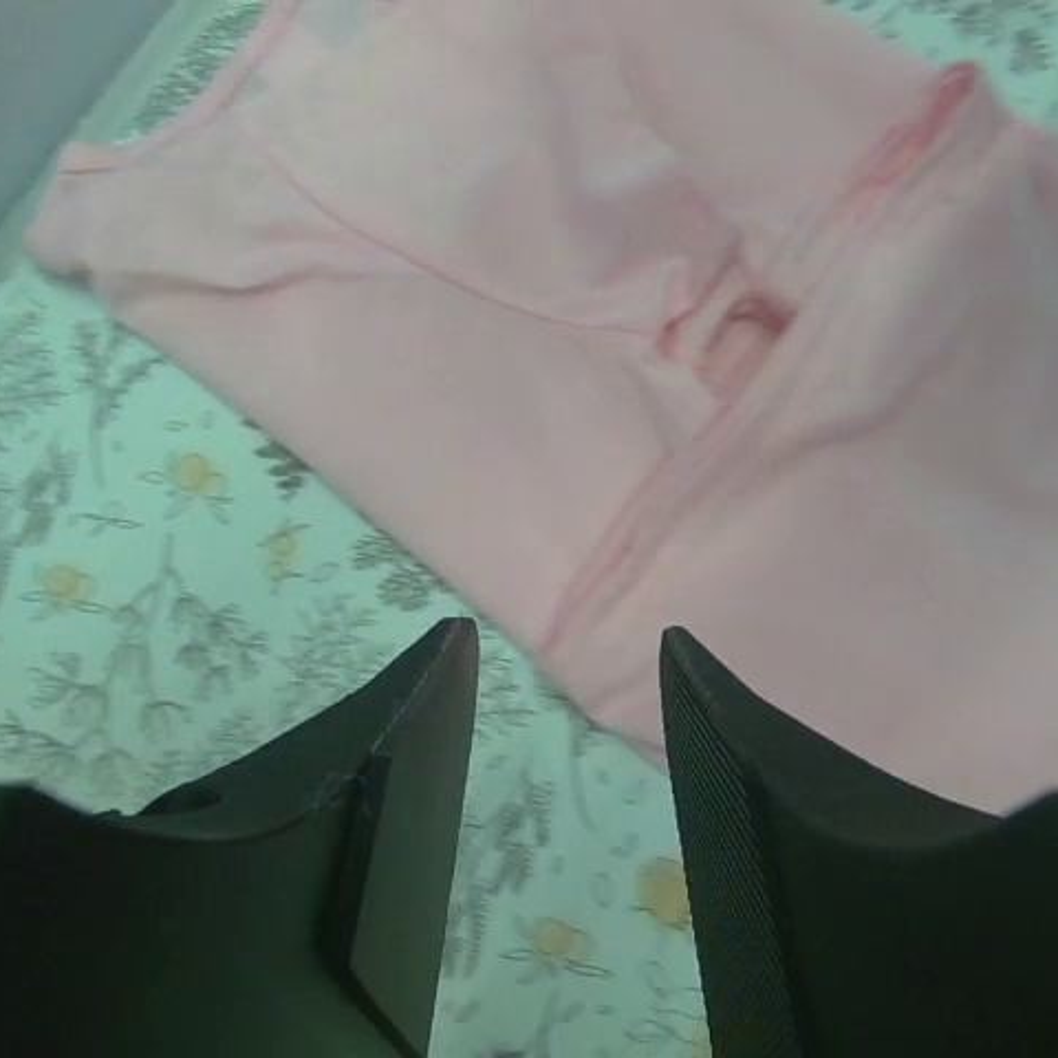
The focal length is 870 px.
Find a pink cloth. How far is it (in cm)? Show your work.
Location: (697, 314)
Opposite edges: (514, 635), (881, 43)
Span in pixels = sqrt((881 - 514)^2 + (635 - 43)^2) = 697 px
True span: about 23.7 cm
Depth = focal length * true span / span in pixels = 870 * 23.7 / 697 = 29.6 cm
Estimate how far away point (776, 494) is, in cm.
27.0
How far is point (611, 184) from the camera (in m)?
0.30
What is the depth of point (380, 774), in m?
0.08
